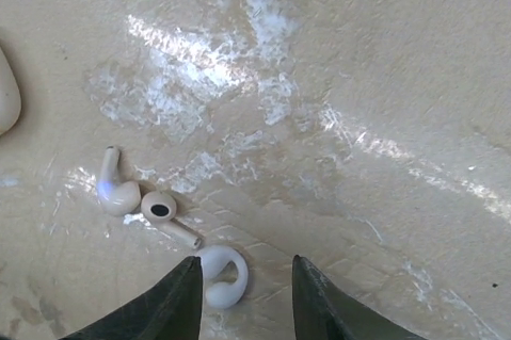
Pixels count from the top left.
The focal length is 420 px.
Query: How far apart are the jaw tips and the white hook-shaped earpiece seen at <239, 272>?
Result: 1.4 in
